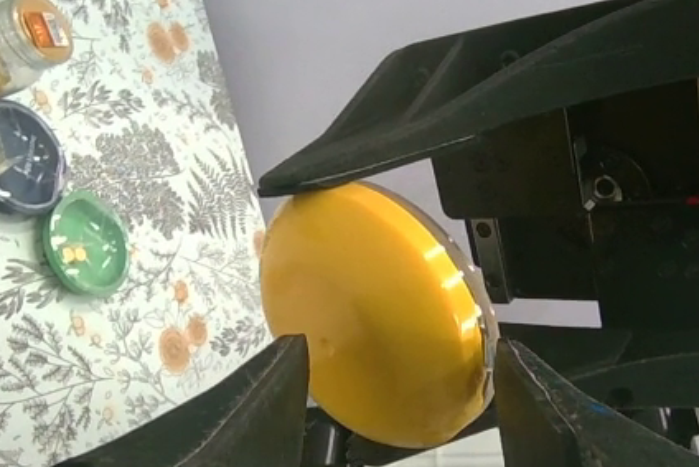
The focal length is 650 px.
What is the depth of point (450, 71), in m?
0.183
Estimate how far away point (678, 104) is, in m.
0.189
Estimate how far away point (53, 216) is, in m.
0.433
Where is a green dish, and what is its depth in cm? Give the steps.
Pixel: (83, 236)
Endpoints: (53, 213), (121, 281)
Size in pixels = sqrt((121 - 53)**2 + (281 - 213)**2) = 96 px
True size ~ 6.9 cm
Distance = focal length * true size / size in pixels = 650 * 6.9 / 96 = 46.7 cm
